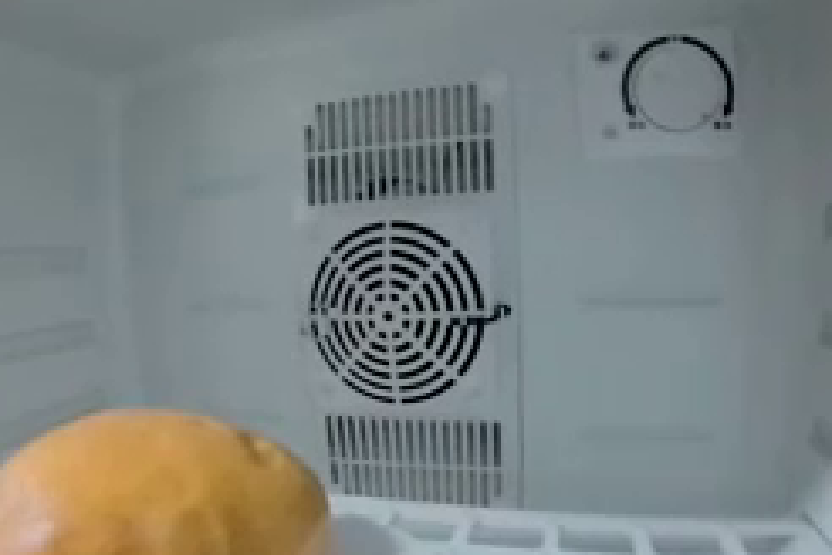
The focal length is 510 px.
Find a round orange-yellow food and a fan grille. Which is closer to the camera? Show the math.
Round orange-yellow food: pixel (153, 529), depth ≈ 9.3 cm
Fan grille: pixel (404, 313), depth ≈ 21.1 cm
Compare the depths: 9.3 < 21.1
Answer: round orange-yellow food
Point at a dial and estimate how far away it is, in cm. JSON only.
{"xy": [674, 82], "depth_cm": 18.3}
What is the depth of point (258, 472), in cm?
12.6
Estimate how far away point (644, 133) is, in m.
0.190
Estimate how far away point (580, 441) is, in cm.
22.2
